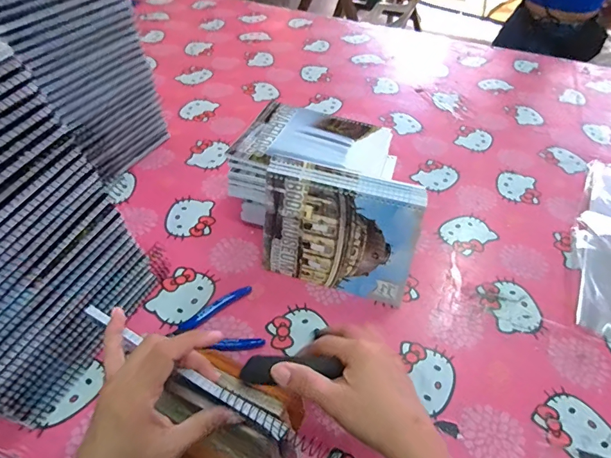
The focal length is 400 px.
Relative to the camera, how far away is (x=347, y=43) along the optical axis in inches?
41.94

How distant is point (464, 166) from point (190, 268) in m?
0.505

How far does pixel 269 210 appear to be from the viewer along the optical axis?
519mm

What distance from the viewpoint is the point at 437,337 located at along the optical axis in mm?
484

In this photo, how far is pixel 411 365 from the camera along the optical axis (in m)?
0.461

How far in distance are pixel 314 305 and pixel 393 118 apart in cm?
47.5

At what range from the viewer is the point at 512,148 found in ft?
2.426

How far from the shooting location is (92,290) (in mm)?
457

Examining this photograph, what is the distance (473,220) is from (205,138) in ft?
1.667

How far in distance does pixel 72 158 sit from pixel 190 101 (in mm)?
500

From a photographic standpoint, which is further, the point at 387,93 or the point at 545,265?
the point at 387,93

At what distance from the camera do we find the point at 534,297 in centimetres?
51.7

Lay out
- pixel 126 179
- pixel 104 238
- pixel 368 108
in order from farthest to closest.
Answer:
pixel 368 108, pixel 126 179, pixel 104 238

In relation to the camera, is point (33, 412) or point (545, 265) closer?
point (33, 412)

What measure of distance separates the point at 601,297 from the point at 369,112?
1.783ft

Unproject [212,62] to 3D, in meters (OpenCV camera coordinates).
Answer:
(-0.224, -0.406, 0.992)

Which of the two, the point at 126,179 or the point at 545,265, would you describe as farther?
the point at 126,179

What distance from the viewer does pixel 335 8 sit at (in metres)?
2.275

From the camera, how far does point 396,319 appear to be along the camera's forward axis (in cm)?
50.1

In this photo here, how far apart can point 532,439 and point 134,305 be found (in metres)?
0.485

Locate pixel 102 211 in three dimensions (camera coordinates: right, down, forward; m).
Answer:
(-0.218, -0.019, 0.453)

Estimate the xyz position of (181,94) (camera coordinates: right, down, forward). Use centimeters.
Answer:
(-26.4, -29.0, 88.3)

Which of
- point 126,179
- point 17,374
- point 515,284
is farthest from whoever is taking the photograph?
point 126,179
